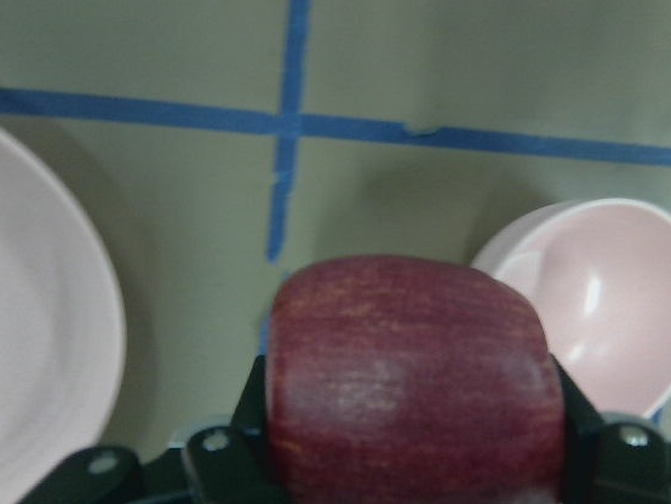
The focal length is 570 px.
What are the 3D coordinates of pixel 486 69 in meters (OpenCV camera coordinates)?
(0.070, -0.084, 0.257)

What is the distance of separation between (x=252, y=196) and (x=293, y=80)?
0.053 metres

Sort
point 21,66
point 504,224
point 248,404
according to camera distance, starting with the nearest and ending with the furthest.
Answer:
1. point 248,404
2. point 21,66
3. point 504,224

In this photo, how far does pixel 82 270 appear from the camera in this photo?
0.751 feet

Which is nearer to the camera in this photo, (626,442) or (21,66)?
(626,442)

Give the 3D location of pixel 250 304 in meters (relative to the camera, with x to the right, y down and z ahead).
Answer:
(-0.039, 0.024, 0.265)

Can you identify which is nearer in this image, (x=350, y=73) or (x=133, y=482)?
(x=133, y=482)

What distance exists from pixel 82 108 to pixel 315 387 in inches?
6.60

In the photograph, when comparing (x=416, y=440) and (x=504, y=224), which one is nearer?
(x=416, y=440)

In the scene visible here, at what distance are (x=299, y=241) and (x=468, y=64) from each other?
0.112 m

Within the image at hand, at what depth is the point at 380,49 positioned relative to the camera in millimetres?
246

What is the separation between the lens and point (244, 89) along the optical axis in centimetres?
24.0

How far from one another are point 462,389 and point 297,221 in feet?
0.493

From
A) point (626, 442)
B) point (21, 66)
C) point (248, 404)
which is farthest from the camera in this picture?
point (21, 66)

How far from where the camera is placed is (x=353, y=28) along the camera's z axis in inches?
9.50

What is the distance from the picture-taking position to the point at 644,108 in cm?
27.9

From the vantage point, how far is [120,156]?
23.7 cm

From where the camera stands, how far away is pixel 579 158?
0.918ft

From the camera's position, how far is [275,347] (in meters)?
0.139

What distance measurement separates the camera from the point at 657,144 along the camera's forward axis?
0.939 feet

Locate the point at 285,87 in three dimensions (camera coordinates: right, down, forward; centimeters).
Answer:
(-2.1, -7.0, 24.2)

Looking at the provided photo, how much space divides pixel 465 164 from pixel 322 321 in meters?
0.156

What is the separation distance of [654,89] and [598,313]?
4.68 inches
